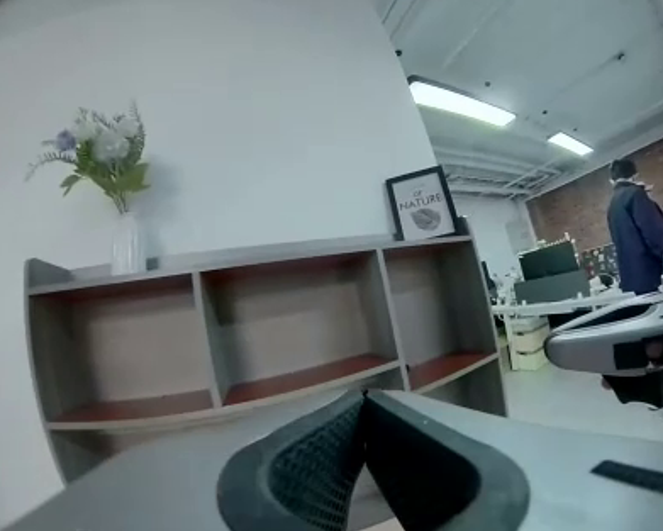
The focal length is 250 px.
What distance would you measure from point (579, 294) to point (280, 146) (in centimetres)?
261.6

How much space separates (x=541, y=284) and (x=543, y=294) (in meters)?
0.103

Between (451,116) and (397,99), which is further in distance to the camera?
(451,116)

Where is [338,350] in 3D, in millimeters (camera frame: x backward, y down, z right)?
(-558, 191, 13)

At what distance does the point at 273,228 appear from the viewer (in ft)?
1.934

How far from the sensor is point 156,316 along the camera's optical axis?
46.7 centimetres

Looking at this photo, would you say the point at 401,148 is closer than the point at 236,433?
No

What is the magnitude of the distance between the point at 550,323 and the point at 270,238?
2893 millimetres

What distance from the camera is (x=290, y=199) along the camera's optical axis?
61.5cm

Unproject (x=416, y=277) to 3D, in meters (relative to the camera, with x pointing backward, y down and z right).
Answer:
(-0.644, 0.031, 0.221)

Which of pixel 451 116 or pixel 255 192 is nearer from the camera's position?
pixel 255 192

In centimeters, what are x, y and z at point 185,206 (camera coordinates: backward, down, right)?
(-54.5, -13.4, -33.2)

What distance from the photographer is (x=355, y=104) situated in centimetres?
74.5

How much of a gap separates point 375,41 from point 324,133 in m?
0.650

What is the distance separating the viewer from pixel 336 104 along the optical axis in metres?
0.723

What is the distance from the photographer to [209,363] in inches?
14.29

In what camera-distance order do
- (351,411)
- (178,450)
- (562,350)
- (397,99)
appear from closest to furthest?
1. (351,411)
2. (562,350)
3. (178,450)
4. (397,99)

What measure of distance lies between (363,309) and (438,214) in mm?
313

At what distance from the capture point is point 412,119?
0.806 m

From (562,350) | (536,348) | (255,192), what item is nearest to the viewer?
(562,350)

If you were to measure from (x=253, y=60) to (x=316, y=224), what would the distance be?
1.974 ft

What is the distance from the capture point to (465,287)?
0.603m

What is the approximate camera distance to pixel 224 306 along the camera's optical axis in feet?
1.691
